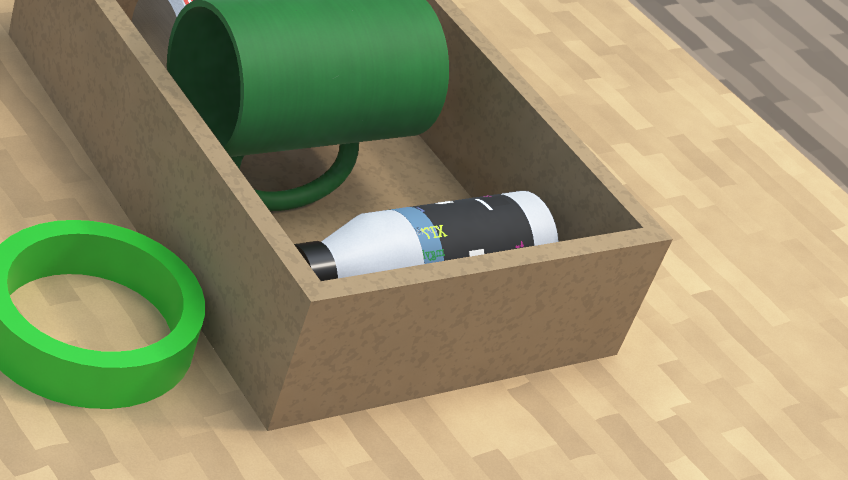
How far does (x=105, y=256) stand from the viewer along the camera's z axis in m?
0.801

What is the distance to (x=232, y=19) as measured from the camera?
800 millimetres

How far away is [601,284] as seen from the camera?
0.826 meters

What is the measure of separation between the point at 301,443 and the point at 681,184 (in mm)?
346

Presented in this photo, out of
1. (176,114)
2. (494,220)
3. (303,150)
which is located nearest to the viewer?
(176,114)

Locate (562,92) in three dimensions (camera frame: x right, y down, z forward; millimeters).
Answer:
(83, -88, 1060)

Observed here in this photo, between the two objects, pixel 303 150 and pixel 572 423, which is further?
pixel 303 150

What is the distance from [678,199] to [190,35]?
31.0cm

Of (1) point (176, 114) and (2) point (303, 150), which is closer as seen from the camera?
(1) point (176, 114)

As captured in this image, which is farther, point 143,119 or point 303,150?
point 303,150

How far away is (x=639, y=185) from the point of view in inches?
39.55

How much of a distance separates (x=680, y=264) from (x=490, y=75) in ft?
0.487

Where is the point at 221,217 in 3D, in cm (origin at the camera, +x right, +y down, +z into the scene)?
(-8.8, -1.0, 77.2)

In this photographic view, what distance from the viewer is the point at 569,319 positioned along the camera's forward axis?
83.2 centimetres

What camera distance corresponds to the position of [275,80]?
80.2 cm

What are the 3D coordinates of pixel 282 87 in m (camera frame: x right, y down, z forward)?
(-0.064, -0.069, 0.805)

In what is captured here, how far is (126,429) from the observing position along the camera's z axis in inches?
29.10

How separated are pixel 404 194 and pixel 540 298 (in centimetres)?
14.3

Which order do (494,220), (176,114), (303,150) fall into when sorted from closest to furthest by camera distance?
(176,114) < (494,220) < (303,150)

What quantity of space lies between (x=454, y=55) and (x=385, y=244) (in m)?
0.165

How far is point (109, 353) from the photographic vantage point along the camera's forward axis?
0.736 meters

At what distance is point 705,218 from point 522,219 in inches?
7.16

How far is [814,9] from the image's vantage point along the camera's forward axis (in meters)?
3.066
